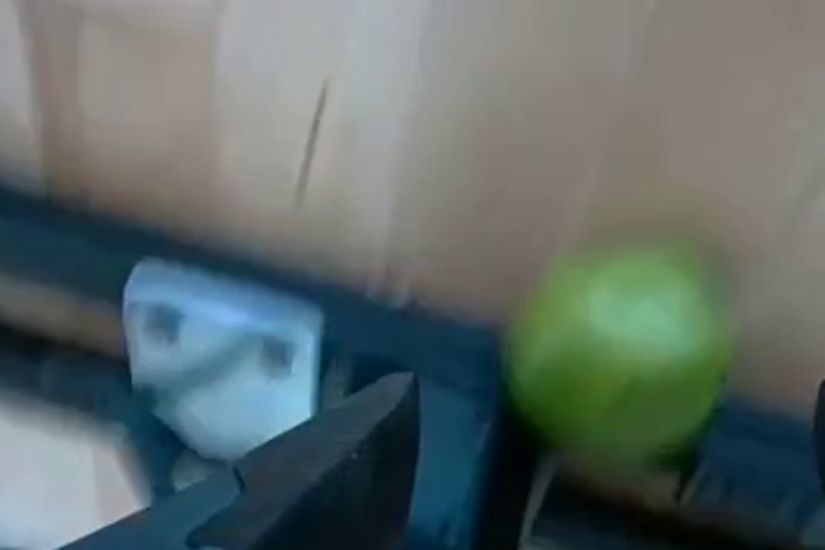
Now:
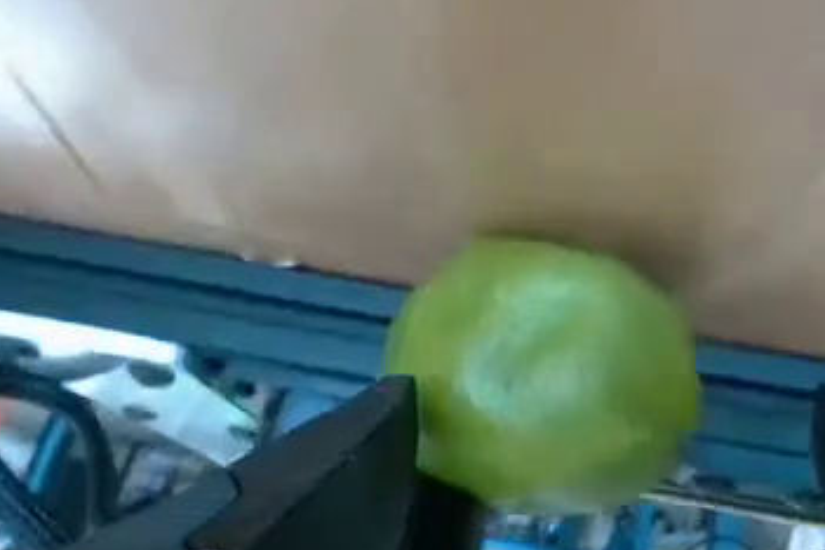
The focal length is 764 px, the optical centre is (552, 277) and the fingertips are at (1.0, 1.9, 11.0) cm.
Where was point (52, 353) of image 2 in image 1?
[196, 335]
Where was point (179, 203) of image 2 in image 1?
[356, 225]
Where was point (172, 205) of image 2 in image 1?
[348, 229]
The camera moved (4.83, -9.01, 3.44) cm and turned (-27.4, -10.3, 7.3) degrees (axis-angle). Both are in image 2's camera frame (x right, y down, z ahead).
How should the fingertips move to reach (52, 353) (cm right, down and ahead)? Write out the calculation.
Same point in image 1: (196, 335)
Lens distortion: small
Corrected for the turn = (196, 335) rotated by (27.4, 10.3, -7.3) degrees = (322, -1)
Shift in y = -1 − 353 = -354 px
Pixels from centre = -1 − 277 = -278 px
Depth = (focal length × move down − pixels from centre × move ahead) / shift = (764 × (-9.01) − (-278) × 3.44) / (-354) = (-6883.64 − (-956.32)) / (-354) = -5927.32 / (-354) = 16.7 cm
Right of the camera = (x − centre x) × depth / focal length = (52 − 552) × 16.7 / 764 = -10.9 cm
Down from the camera = (y − centre y) × depth / focal length = (353 − 277) × 16.7 / 764 = 1.7 cm
From the fingertips = (right, down, depth) − fingertips = (-10.9, 1.7, 16.7) − (1.0, 1.9, 11.0) = (-11.9, -0.2, 5.7) cm
Between the fingers? no
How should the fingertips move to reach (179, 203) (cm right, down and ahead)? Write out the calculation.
Same point in image 1: (356, 225)
Lens distortion: small
Corrected for the turn = (356, 225) rotated by (27.4, 10.3, -7.3) degrees = (450, -156)
Shift in y = -156 − 203 = -359 px
Pixels from centre = -156 − 277 = -433 px
Depth = (focal length × move down − pixels from centre × move ahead) / shift = (764 × (-9.01) − (-433) × 3.44) / (-359) = (-6883.64 − (-1489.52)) / (-359) = -5394.12 / (-359) = 15.0 cm
Right of the camera = (x − centre x) × depth / focal length = (179 − 552) × 15.0 / 764 = -7.3 cm
Down from the camera = (y − centre y) × depth / focal length = (203 − 277) × 15.0 / 764 = -1.5 cm
From the fingertips = (right, down, depth) − fingertips = (-7.3, -1.5, 15.0) − (1.0, 1.9, 11.0) = (-8.3, -3.4, 4.0) cm
Between the fingers? no
